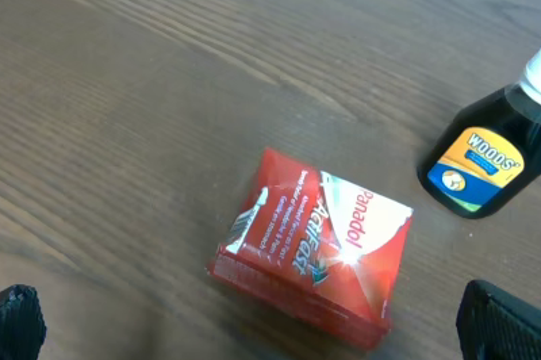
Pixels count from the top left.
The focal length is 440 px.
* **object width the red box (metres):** 0.08
